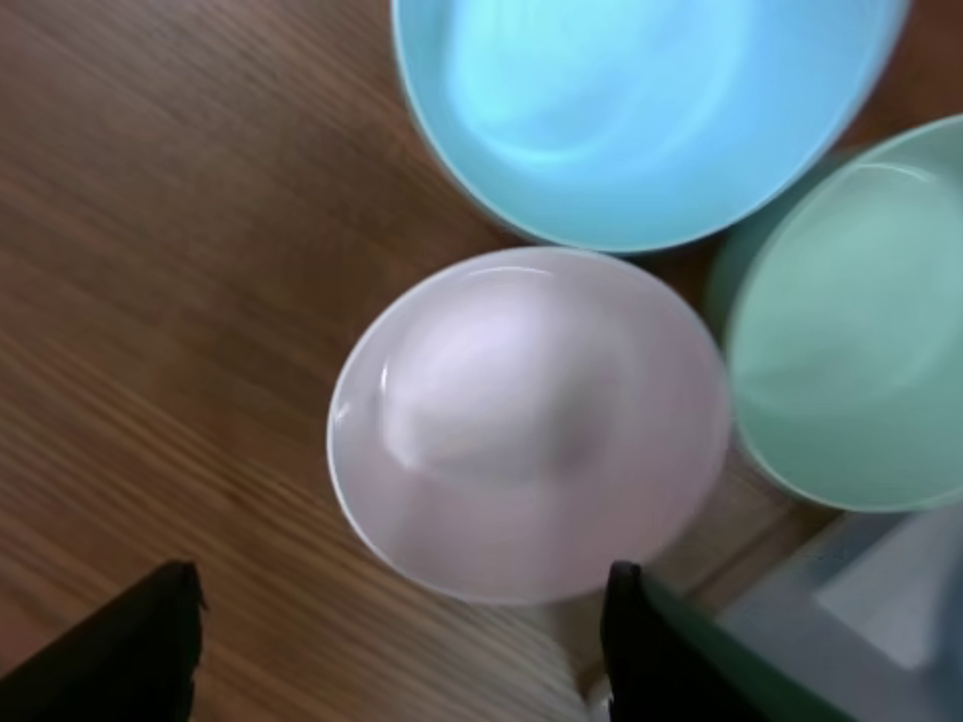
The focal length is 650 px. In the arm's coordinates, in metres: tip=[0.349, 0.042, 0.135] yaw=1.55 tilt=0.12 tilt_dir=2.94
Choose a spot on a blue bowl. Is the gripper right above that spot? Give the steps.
Blue bowl: at (626, 117)
Where the gripper would land: (395, 327)
Offset right in the image ≈ 0.072 m
Offset up in the image ≈ 0.069 m
Image right, in the arm's axes = (cos(yaw), sin(yaw)) = (cos(1.55), sin(1.55)) = (0.021, 1.000)
Image up, in the arm's axes = (-sin(yaw), cos(yaw)) = (-1.000, 0.021)
Move = offset right × image right + offset up × image up = 0.072 × (0.021, 1.000) + 0.069 × (-1.000, 0.021) = (-0.067, 0.073) m
Goal = tip + move = (0.349, 0.042) + (-0.067, 0.073) = (0.282, 0.115) m
Length of the move = √((-0.067)² + 0.073²) = 0.099 m
Lined up (within 0.02 m)? 0.099 ≥ 0.02, so no
